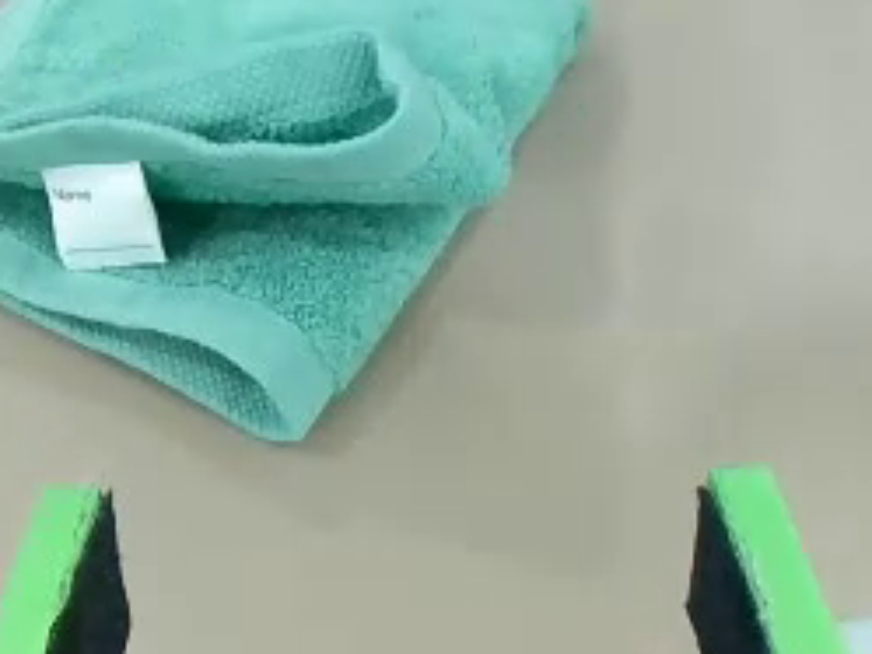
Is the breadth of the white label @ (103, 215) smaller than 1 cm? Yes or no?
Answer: No.
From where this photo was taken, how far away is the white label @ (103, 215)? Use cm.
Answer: 34.5
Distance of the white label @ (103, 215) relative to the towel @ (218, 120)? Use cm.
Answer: 4.7
